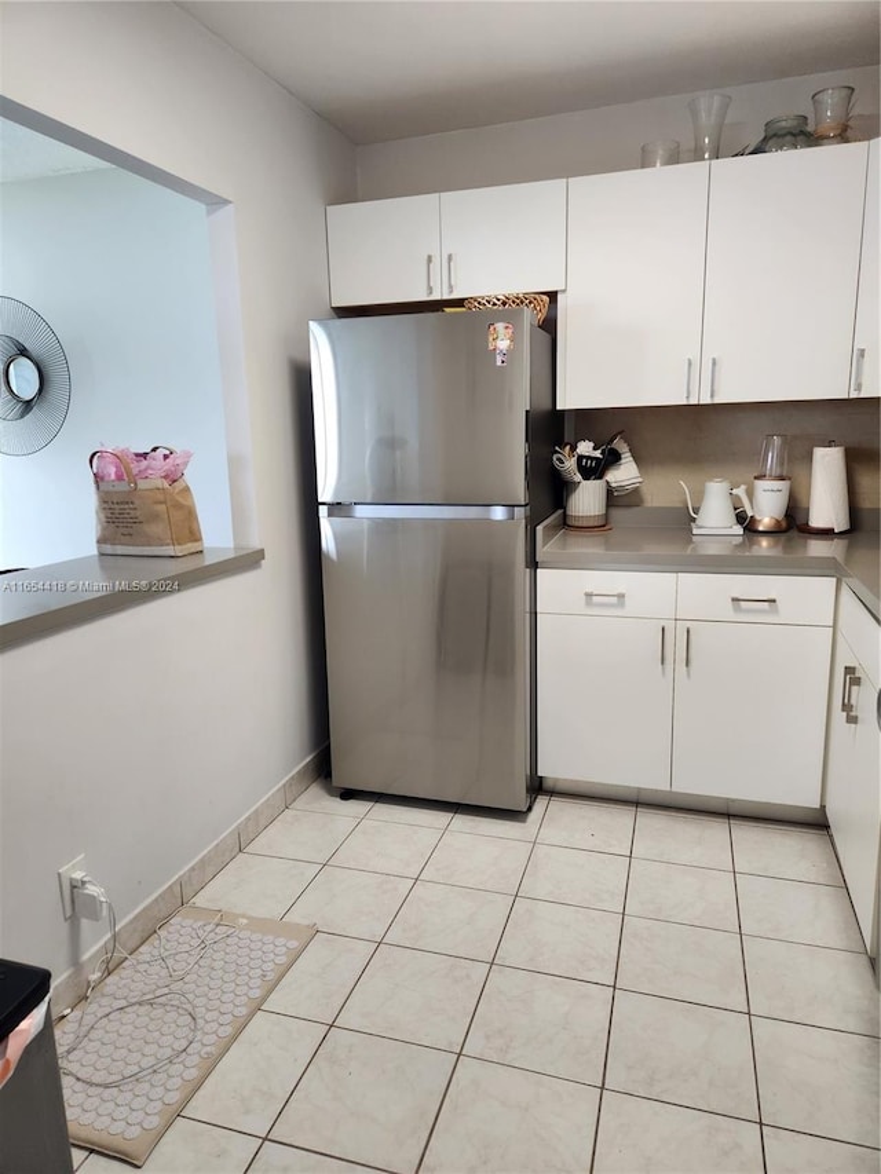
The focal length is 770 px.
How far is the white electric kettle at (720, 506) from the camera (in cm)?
259.6
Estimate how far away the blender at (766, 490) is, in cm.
261.9
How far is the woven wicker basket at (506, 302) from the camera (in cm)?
254.3
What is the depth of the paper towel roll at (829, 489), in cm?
253.9
